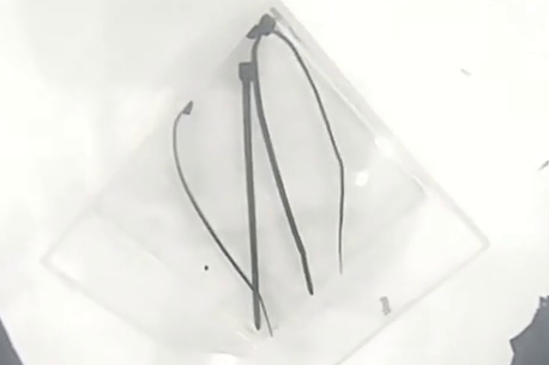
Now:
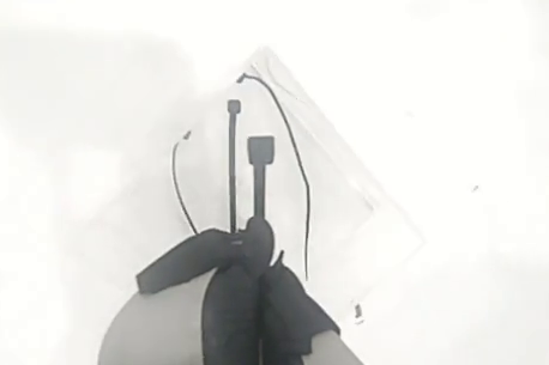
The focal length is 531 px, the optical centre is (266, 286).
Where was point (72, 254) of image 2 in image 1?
[62, 243]
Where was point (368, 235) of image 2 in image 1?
[409, 224]
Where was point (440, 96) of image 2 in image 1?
[511, 52]
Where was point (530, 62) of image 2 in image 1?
out of view
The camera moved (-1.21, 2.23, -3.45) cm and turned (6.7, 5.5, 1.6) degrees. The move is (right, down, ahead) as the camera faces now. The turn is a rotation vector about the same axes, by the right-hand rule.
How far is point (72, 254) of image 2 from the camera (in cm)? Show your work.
Match in image 1: (62, 243)
Lens distortion: small
Without the rotation = (62, 243) rotated by (-6.7, -5.5, -1.6) degrees = (1, 311)
Disparity in x = 1 - 72 = -71 px
Pixels from centre = 1 - 266 = -265 px
Depth = (focal length × move right - pixels from centre × move ahead) / disparity = (531 × (-1.21) - (-265) × (-3.45)) / (-71) = (-642.51 - 914.25) / (-71) = -1556.76 / (-71) = 21.9 cm
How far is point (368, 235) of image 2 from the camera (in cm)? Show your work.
Match in image 1: (409, 224)
Lens distortion: small
Without the rotation = (409, 224) rotated by (-6.7, -5.5, -1.6) degrees = (354, 284)
Disparity in y = 284 - 235 = 49 px
Pixels from centre = 284 - 286 = -2 px
Depth = (focal length × move down - pixels from centre × move ahead) / disparity = (531 × 2.23 - (-2) × (-3.45)) / 49 = (1184.13 - 6.9) / 49 = 1177.23 / 49 = 24.0 cm
